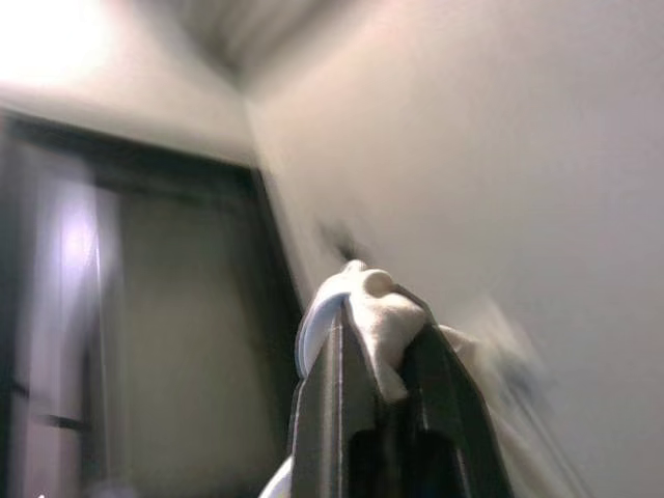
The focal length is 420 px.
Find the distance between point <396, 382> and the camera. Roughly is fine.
7 cm

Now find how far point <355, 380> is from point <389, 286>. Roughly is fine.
3 cm

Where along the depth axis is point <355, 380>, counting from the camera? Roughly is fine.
7 cm

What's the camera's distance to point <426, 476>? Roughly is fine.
7 cm

